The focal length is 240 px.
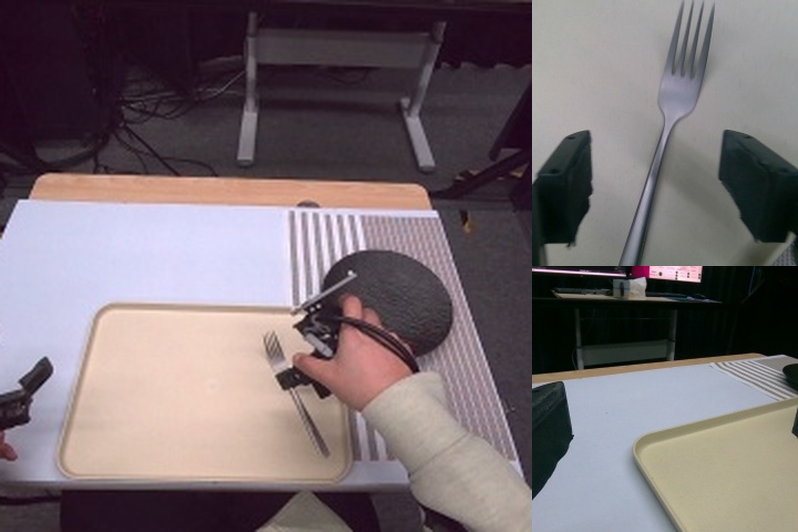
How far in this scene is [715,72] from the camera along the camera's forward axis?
0.488ft

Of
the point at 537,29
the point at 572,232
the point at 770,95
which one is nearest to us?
the point at 572,232

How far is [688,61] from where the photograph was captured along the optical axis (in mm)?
149

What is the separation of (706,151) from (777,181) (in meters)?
0.074

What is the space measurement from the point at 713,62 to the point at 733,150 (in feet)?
0.238

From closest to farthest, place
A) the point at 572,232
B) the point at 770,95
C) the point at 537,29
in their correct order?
1. the point at 572,232
2. the point at 770,95
3. the point at 537,29

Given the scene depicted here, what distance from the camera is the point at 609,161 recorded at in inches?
6.01

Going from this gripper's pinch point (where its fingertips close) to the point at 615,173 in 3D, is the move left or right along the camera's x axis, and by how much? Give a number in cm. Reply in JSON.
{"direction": "left", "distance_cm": 2.6}

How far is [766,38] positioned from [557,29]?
5.35 inches

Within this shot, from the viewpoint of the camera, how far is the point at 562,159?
0.073 metres

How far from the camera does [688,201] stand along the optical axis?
14.6 cm

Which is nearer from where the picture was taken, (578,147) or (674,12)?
(578,147)

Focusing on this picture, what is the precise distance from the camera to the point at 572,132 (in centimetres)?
15.6

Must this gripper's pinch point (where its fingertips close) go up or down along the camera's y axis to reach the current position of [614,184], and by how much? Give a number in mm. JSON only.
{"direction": "down", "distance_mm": 26}

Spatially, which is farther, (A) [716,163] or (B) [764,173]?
(A) [716,163]

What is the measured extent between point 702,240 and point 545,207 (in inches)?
4.07

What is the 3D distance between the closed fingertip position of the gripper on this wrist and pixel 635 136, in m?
0.041

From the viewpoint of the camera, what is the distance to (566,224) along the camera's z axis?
6.9 centimetres

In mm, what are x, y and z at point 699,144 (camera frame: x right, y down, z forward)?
(20, 7, 147)

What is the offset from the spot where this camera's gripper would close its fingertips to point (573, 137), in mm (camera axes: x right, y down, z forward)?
(-30, -5, -23)

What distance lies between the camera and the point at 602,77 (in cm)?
15.7

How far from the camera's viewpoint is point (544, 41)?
0.163 m

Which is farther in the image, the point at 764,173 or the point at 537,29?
the point at 537,29

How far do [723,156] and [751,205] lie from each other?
0.085 feet

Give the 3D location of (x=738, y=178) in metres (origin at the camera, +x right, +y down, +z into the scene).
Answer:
(0.027, 0.017, 0.092)

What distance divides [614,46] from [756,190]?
0.124 m

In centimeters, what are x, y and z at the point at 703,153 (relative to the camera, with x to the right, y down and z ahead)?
(2.2, 1.2, 14.7)
